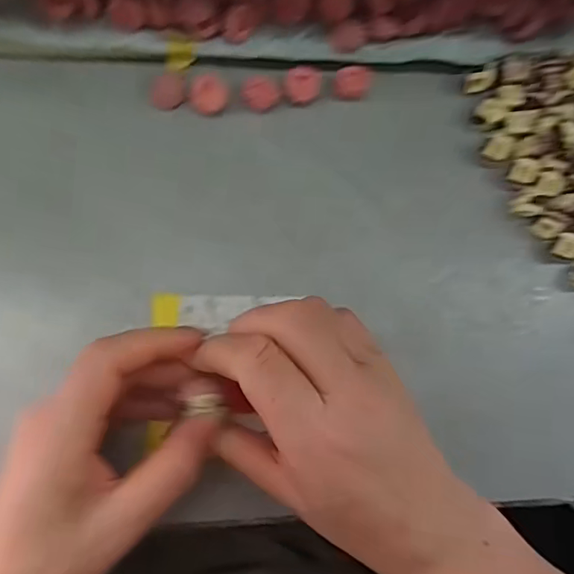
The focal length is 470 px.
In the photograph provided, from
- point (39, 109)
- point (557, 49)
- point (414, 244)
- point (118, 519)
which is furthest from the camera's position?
point (557, 49)

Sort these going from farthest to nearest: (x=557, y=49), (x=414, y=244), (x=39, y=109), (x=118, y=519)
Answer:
(x=557, y=49) → (x=414, y=244) → (x=39, y=109) → (x=118, y=519)

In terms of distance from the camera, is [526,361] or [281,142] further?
[526,361]

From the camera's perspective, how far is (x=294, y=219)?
295 millimetres

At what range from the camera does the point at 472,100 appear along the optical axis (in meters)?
0.33

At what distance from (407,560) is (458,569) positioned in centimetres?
2.4

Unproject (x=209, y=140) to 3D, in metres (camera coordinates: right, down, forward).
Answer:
(-0.050, -0.087, 0.288)

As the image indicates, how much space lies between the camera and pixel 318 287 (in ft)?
0.95

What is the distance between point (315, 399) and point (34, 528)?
0.12 metres

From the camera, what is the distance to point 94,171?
0.27 m

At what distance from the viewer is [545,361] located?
32.9cm

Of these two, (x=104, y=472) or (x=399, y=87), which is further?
(x=399, y=87)

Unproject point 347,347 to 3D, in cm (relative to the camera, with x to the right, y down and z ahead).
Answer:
(2.2, 2.6, 20.5)

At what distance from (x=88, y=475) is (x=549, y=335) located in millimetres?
288

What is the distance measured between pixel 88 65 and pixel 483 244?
25.8 cm

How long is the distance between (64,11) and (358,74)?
17.4cm

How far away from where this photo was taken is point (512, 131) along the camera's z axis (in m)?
0.33

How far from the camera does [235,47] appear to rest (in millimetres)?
287

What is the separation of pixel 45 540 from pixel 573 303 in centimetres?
32.5

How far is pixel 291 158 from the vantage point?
298 millimetres

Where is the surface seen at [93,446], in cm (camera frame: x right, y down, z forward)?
(-7.9, 6.5, 17.5)

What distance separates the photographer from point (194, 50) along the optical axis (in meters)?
0.28

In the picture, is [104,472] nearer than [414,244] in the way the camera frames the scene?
Yes
